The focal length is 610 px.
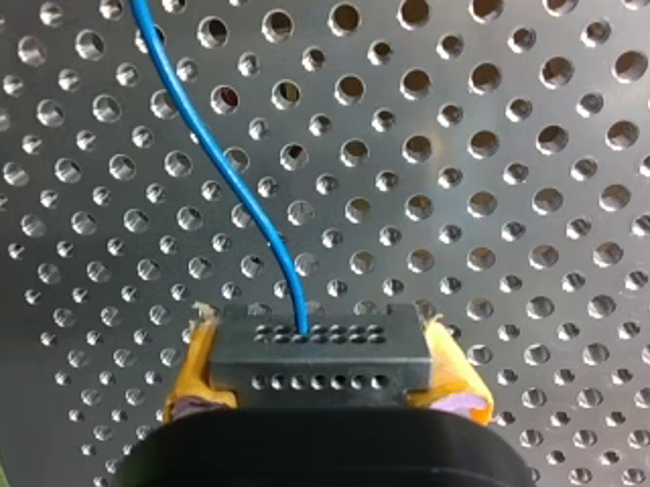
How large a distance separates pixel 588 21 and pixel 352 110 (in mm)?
70

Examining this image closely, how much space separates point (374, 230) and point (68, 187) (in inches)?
4.30

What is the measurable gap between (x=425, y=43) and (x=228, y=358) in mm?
114

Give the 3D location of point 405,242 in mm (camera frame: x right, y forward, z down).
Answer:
(28, 211, 0)

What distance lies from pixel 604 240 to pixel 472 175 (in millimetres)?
49

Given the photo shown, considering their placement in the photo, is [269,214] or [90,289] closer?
[269,214]

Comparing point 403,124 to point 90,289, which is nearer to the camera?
point 403,124

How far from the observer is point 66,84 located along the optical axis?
200 mm

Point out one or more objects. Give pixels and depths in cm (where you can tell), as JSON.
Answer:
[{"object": "blue cable", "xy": [236, 185]}, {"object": "connector", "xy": [319, 352], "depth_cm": 12.0}, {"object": "perforated table", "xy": [535, 203], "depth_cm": 20.2}]

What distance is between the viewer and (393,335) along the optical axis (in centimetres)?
12.5

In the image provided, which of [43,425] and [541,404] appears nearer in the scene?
[541,404]

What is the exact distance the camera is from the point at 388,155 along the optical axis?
198 mm

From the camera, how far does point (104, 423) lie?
0.265m

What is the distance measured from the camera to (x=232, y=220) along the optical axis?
0.214m

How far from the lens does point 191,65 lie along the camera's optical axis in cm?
19.5

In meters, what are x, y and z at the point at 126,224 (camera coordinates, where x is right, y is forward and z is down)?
(-0.071, 0.219, -0.007)

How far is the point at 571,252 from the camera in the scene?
0.206 meters

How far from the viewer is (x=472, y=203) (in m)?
0.206
